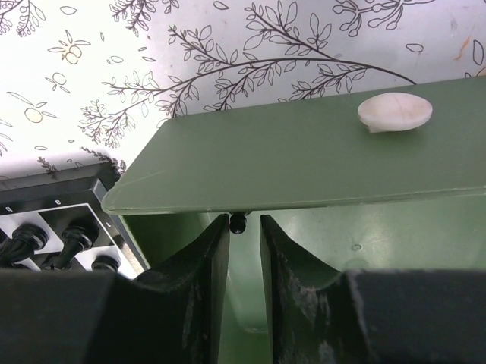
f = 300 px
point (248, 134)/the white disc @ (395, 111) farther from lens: point (248, 134)
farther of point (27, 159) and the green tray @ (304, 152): point (27, 159)
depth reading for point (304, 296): 51 mm
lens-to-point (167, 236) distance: 129 mm
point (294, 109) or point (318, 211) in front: point (294, 109)
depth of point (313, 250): 184 mm
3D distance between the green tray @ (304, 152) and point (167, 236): 71 mm
